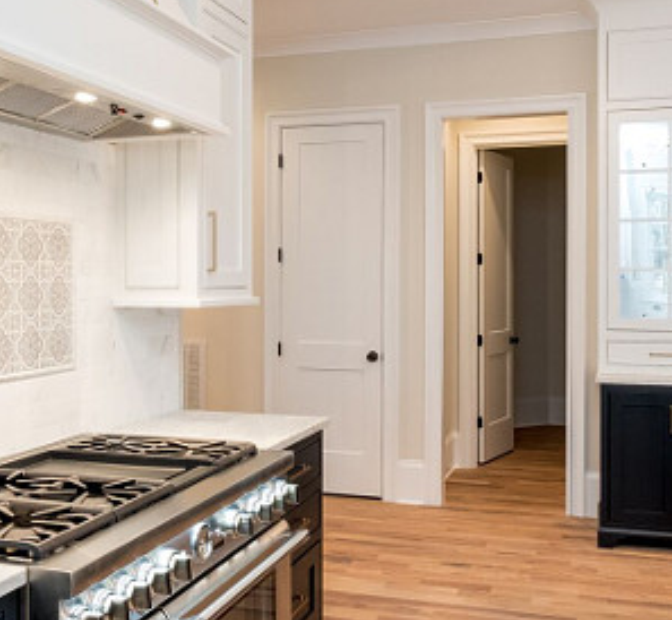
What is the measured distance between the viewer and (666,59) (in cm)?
346

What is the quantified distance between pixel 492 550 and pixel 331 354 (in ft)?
4.94

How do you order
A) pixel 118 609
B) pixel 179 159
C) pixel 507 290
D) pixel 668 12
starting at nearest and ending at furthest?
pixel 118 609 → pixel 179 159 → pixel 668 12 → pixel 507 290

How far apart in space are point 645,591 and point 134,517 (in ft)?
7.52

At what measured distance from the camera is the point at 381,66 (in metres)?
4.40

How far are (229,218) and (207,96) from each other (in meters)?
0.51

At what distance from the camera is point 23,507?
67.5 inches

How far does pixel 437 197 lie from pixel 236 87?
1941mm

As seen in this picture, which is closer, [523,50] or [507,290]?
[523,50]

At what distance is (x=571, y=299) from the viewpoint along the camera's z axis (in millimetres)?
3981

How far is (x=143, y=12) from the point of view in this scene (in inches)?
73.7

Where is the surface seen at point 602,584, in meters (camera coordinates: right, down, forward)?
(1.15, 1.18, 3.16)

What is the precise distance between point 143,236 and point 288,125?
7.51 feet

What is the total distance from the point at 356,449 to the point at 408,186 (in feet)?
5.09

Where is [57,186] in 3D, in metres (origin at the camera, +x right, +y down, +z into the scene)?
(-0.76, -0.35, 2.36)

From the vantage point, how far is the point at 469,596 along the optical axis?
315cm

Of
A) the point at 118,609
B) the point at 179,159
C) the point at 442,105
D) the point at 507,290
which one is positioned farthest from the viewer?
the point at 507,290

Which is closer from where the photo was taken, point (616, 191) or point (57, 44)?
point (57, 44)

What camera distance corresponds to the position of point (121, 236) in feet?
8.39

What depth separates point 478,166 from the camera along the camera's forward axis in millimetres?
5006

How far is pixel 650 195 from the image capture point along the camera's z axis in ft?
11.6

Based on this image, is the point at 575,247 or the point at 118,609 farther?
the point at 575,247

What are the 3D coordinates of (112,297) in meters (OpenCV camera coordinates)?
(-0.66, -0.04, 2.56)
